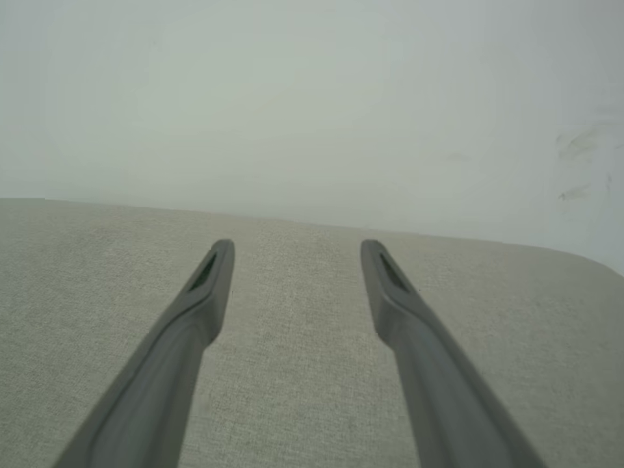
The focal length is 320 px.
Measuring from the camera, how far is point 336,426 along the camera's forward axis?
8.58 inches

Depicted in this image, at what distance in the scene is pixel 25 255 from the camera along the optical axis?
36.4 cm

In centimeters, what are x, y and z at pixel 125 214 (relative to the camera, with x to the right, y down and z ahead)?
(-29.7, -3.1, 48.3)

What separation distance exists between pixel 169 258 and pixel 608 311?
0.49 metres

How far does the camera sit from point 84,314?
286 millimetres

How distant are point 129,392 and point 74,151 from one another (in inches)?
32.18

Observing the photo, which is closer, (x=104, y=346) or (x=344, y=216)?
(x=104, y=346)

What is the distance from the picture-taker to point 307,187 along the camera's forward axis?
635 millimetres

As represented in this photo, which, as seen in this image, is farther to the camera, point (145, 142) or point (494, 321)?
point (145, 142)

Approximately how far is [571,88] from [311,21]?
41.9 centimetres

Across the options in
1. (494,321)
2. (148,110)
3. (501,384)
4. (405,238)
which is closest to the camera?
(501,384)

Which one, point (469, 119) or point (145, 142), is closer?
point (469, 119)

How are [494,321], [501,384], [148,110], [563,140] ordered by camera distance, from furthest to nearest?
[148,110], [563,140], [494,321], [501,384]

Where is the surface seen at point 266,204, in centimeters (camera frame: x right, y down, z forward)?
(-9.6, -6.3, 66.5)

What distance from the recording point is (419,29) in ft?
1.58

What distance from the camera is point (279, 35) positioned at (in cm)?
50.9

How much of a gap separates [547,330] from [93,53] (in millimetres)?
809

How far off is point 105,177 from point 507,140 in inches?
32.09

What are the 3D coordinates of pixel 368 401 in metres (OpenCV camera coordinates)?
(0.041, 0.123, 0.234)

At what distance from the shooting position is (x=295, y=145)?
59.6 cm

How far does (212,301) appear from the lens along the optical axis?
83mm

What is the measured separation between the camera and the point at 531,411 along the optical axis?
237mm

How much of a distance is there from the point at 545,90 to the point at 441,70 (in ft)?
0.54
